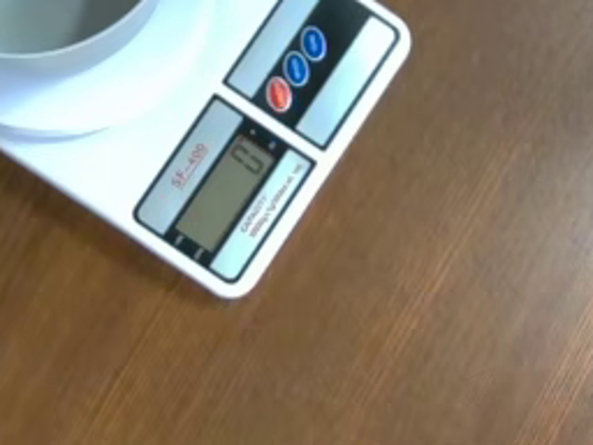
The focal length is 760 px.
Could you tell me how far apart point column 26, row 216 and point column 392, row 45 really are? 188 mm
Please compute the straight-line distance between point column 188, row 381 and point column 533, row 353. 155 mm
Tell me the distance from the camera to point column 533, row 353. 348 mm
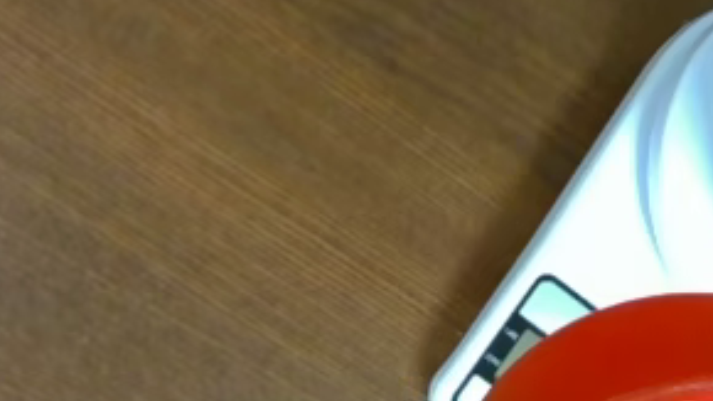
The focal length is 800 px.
Could you tell me how far apart point column 133, row 170 and point column 672, row 217 really are? 177 mm
Please compute the straight-line distance between point column 429, row 124 and point column 38, row 102. 126 mm
Tell me the distance from the camera to point column 672, row 217. 258 mm
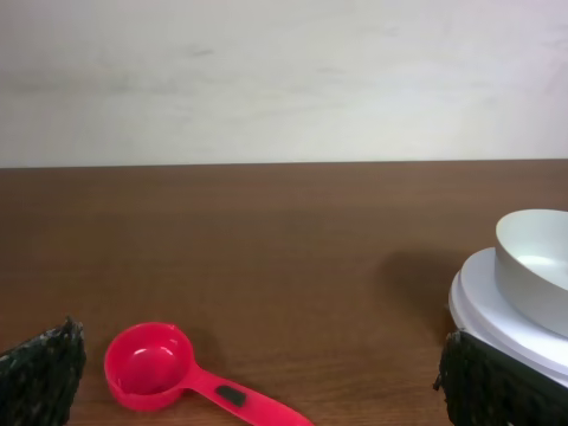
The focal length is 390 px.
Could you tell me how far apart point column 85, row 214 and point column 104, row 240 really are? 72 mm
Please compute the straight-line distance between point column 414, row 42 and point column 268, row 344. 478 mm
Tell me the distance from the camera to point column 159, row 184. 551 mm
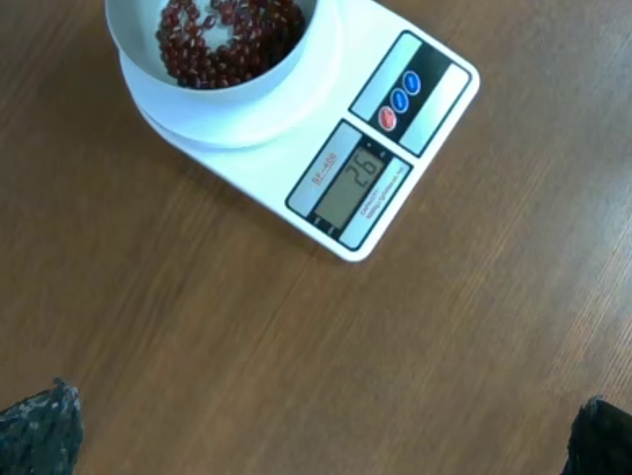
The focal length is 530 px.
Could you tell me how far apart point column 166, row 285 and point column 520, row 108 really are? 266 mm
Please compute the straight-line distance between point column 109, row 249 and point column 13, row 186. 86 mm
Tell me the distance from the camera to point column 166, row 285. 353 mm
